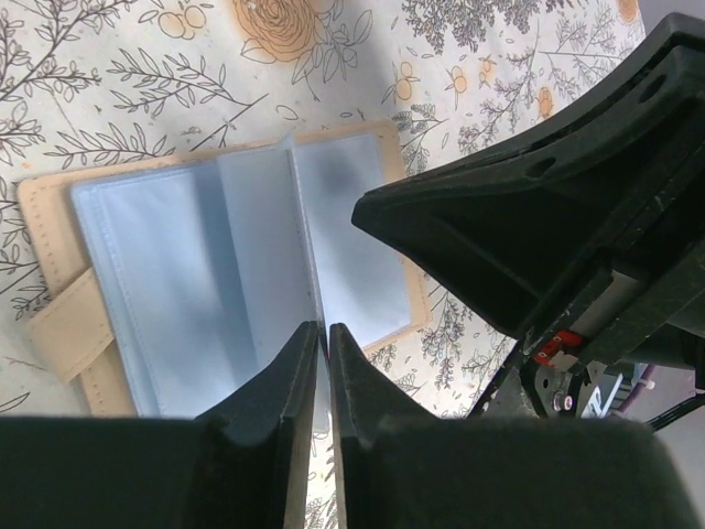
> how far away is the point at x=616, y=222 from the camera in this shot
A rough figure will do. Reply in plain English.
Looks like 13 centimetres.
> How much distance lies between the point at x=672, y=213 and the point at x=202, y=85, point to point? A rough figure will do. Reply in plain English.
Straight line: 16 centimetres.
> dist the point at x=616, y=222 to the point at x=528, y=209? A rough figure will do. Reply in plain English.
Around 3 centimetres.
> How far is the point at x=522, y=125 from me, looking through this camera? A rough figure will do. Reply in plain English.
Approximately 32 centimetres.
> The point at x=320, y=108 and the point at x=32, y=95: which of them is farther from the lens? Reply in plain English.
Farther: the point at x=320, y=108
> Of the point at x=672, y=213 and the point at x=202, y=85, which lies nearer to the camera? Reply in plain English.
The point at x=672, y=213, I think.
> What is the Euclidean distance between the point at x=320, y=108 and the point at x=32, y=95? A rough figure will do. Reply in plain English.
The distance is about 11 centimetres.
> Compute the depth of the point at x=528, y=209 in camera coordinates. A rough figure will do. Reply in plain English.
The camera is 15 centimetres from the point at x=528, y=209.
